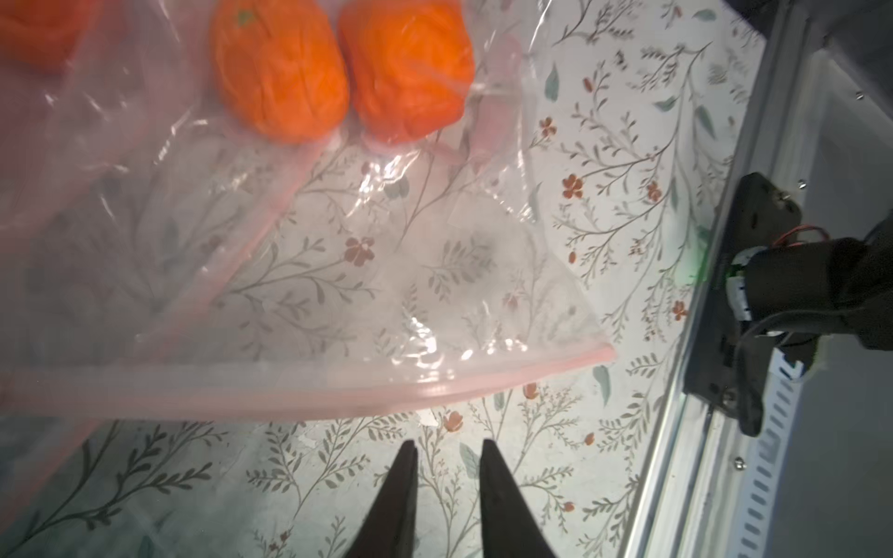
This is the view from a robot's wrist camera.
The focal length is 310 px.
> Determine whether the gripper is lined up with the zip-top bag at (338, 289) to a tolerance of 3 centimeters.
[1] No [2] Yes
[1]
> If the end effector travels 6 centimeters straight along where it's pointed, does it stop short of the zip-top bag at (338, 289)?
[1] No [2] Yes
[2]
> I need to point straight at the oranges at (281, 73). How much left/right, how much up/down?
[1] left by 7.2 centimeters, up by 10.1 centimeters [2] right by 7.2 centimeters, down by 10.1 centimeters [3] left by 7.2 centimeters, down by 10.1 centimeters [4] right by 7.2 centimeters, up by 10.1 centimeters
[1]
